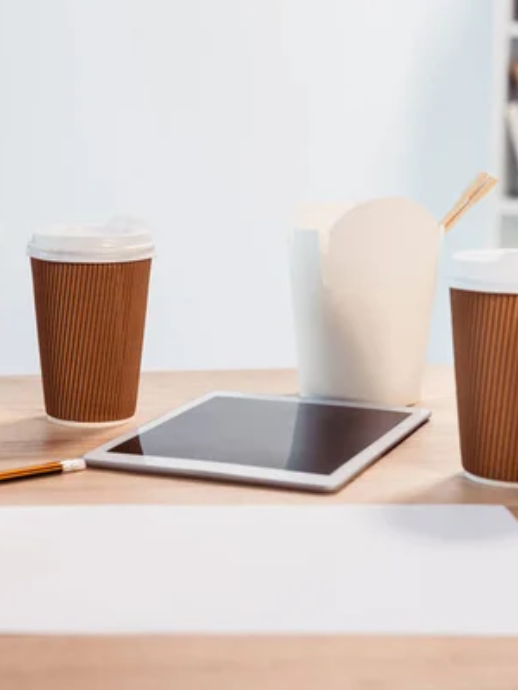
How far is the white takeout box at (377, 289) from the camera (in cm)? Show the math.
Edges: (368, 200), (368, 403)
Physical span ≈ 19.4 cm
Span in pixels = 403 - 200 = 203 px
Focal length ≈ 1200 px
Distance = focal length * physical span / span in pixels = 1200 * 19.4 / 203 = 114.7 cm
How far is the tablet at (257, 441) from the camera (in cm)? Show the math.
Edges: (85, 462), (430, 413)
Physical span ≈ 29.1 cm
Span in pixels = sqrt((430 - 85)^2 + (462 - 413)^2) = 348 px
Distance = focal length * physical span / span in pixels = 1200 * 29.1 / 348 = 100.3 cm
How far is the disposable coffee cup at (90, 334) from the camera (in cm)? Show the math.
Edges: (87, 224), (110, 425)
Physical span ≈ 18.5 cm
Span in pixels = sqrt((110 - 87)^2 + (425 - 224)^2) = 202 px
Distance = focal length * physical span / span in pixels = 1200 * 18.5 / 202 = 109.9 cm
